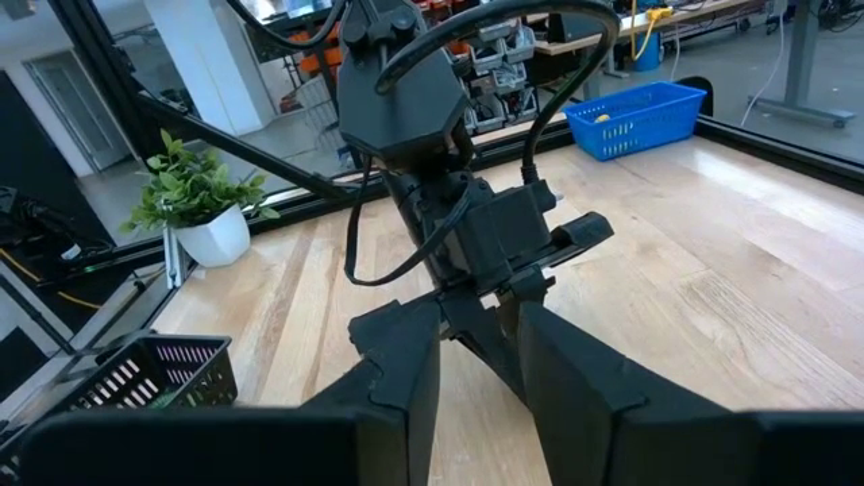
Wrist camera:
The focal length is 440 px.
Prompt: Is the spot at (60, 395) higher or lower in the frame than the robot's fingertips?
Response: lower

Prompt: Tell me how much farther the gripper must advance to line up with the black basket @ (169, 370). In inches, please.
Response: 9

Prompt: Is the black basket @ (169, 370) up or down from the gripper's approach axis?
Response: down

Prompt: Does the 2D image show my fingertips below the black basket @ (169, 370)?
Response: no

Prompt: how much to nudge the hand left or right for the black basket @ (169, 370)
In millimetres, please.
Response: left: 243

